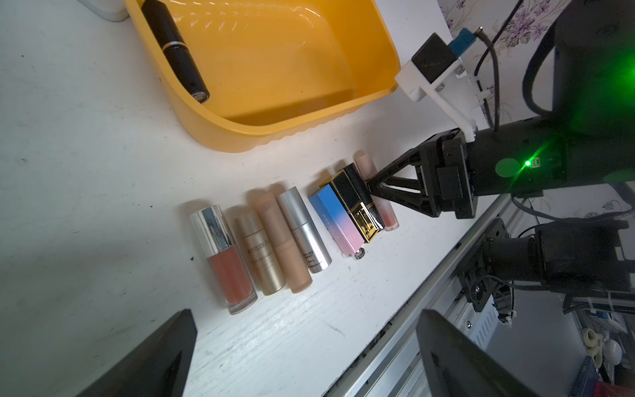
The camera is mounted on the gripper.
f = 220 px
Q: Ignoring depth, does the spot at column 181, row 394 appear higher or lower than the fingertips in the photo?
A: lower
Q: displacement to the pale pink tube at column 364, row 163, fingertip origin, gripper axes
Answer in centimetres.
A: 6.1 cm to the right, 0.2 cm up and 18.7 cm forward
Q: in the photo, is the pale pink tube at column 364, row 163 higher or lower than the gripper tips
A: higher
